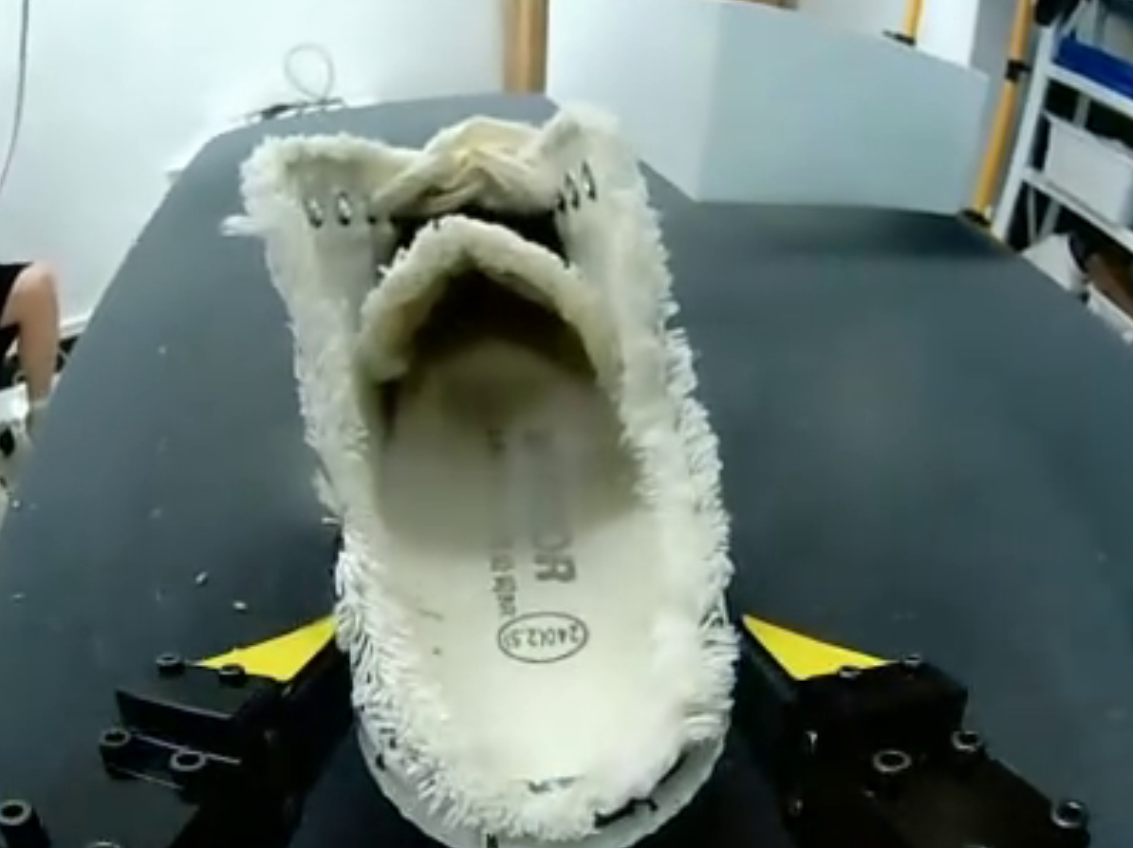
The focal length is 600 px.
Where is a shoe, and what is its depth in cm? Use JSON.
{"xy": [508, 431], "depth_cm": 14.0}
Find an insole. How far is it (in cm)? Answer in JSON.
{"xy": [522, 553], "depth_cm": 12.2}
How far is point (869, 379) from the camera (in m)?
0.23
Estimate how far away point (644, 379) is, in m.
0.11
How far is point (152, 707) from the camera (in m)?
0.06
